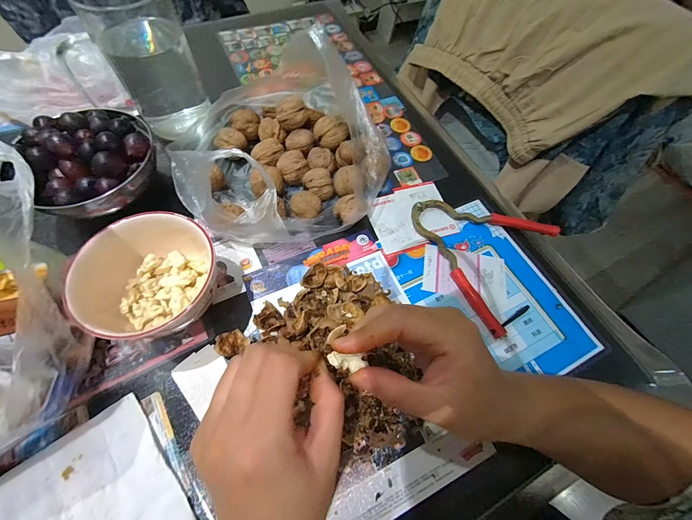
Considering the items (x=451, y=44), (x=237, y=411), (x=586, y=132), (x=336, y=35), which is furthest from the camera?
(x=451, y=44)

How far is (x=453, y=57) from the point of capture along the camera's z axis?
601mm

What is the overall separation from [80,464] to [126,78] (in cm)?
38.2

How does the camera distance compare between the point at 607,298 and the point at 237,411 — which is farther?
the point at 607,298

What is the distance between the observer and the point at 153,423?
251 millimetres

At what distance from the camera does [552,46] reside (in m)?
0.481

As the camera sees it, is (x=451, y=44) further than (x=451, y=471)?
Yes

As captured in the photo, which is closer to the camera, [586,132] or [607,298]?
[586,132]

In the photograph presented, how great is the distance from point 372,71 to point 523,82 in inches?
11.01

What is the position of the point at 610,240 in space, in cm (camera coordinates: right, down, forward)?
(103.1, -7.8, 113.9)

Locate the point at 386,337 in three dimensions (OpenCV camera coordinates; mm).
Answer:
(21, 41, 153)

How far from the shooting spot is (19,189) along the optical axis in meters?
0.194

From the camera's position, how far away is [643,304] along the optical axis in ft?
3.529

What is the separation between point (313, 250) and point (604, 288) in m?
1.409

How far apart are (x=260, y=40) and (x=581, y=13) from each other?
515 mm

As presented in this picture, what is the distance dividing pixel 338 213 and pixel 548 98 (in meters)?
0.458

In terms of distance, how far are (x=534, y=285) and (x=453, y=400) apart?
24.3 centimetres

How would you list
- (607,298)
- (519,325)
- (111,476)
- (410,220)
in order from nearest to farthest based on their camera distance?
(111,476) → (519,325) → (410,220) → (607,298)

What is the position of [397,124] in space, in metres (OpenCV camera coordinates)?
(0.079, -0.205, 0.444)

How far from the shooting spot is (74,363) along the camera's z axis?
0.227 meters

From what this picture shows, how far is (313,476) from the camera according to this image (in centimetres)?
13.5

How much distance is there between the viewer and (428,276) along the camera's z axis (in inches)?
13.05

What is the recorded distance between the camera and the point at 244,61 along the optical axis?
1.604 ft
